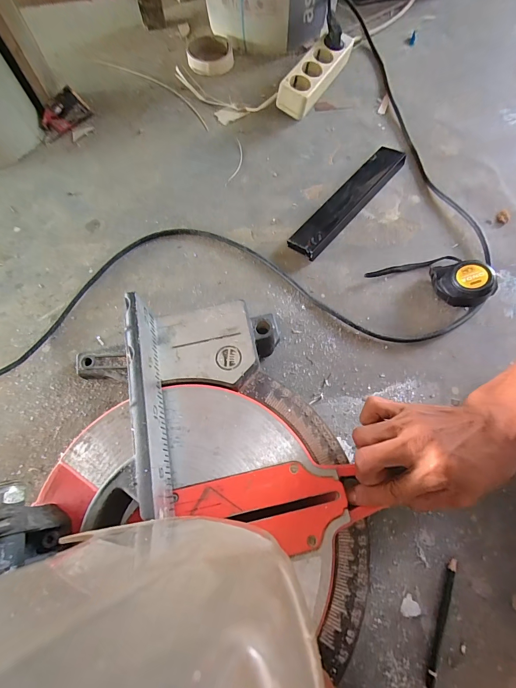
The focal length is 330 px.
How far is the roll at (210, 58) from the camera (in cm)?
65.5
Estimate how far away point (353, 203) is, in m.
0.499
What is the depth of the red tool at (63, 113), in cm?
58.6
